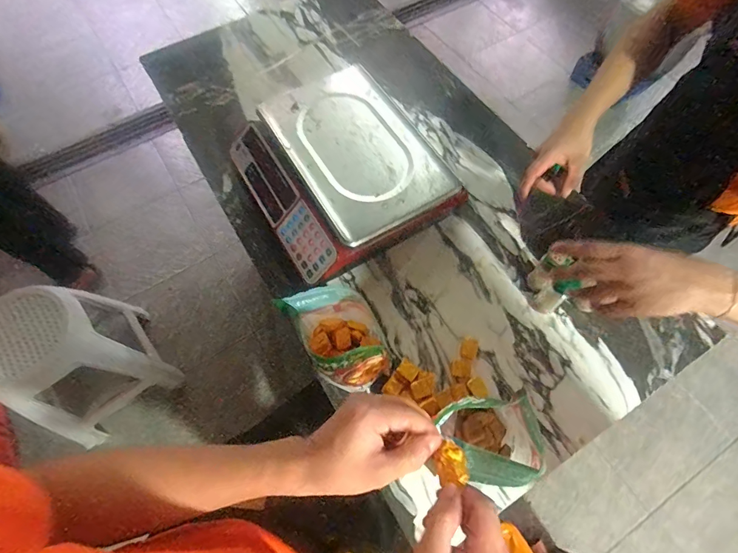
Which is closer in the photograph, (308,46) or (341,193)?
(341,193)

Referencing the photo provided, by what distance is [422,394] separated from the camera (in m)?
0.609

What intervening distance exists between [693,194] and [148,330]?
71.41 inches

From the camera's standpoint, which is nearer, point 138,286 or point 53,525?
point 53,525

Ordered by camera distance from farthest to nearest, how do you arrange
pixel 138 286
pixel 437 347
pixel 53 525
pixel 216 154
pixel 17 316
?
1. pixel 138 286
2. pixel 17 316
3. pixel 216 154
4. pixel 437 347
5. pixel 53 525

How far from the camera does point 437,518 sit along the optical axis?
0.325 meters

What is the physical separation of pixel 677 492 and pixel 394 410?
1.532 meters

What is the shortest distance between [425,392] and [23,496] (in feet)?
1.508

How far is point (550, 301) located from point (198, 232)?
1.626m

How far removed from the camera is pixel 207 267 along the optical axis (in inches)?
70.35

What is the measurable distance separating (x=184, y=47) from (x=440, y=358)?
3.307 ft

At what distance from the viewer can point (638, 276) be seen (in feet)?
1.482

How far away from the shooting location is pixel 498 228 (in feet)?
2.520

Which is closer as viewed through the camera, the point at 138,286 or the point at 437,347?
the point at 437,347

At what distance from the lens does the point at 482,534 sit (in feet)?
1.027

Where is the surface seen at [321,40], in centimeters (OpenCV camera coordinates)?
(-12.1, -60.8, 105.2)

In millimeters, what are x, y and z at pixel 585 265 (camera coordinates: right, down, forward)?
(258, -13, 486)

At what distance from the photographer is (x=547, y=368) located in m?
0.654

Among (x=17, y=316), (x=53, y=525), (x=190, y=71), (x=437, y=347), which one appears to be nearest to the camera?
(x=53, y=525)

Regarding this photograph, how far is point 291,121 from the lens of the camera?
0.747m

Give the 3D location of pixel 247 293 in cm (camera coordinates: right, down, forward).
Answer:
(-51.4, 7.1, 173.0)

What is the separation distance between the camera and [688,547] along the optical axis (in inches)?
50.54

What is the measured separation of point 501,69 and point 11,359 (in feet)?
8.241
